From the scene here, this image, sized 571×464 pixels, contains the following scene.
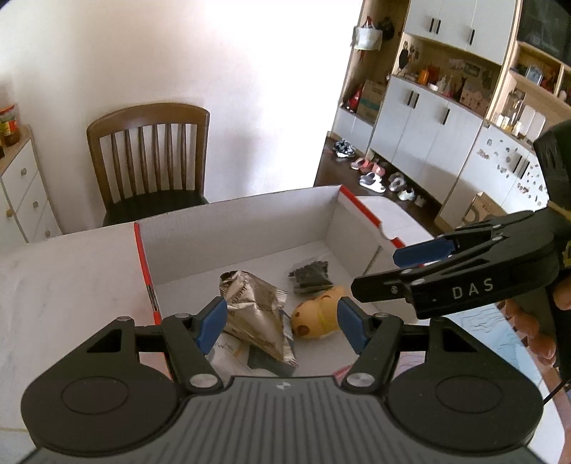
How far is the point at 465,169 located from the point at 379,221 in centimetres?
188.8

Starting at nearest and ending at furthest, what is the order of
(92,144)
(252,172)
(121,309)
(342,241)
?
(121,309), (342,241), (92,144), (252,172)

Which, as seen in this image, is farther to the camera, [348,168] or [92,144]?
[348,168]

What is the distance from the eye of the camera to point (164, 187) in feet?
3.29

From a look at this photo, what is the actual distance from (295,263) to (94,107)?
2.911ft

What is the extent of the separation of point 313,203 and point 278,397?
0.33 meters

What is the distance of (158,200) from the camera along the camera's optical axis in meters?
0.96

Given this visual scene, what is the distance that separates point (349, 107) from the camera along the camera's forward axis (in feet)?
8.46

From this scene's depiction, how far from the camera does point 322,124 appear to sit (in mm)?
1188

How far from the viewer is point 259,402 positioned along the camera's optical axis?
5.0 cm

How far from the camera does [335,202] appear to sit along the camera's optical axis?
0.39m

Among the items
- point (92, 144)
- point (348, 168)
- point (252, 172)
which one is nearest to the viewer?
point (92, 144)

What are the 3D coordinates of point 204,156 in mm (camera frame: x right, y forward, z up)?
(-299, 964, 315)

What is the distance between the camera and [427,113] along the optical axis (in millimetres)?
1807

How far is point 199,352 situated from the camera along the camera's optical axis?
73 mm

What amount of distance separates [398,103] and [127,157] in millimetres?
2205

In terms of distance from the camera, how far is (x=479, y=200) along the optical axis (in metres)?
1.43

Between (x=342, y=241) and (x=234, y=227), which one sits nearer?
(x=234, y=227)

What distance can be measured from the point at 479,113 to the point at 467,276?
7.146 ft

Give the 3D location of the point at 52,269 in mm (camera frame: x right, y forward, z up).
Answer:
(-347, 292, -47)

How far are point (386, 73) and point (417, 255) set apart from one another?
269.4 centimetres

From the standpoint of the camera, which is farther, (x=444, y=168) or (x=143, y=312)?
(x=444, y=168)

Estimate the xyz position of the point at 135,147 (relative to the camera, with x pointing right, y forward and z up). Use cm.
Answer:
(-54.9, 85.6, 34.0)
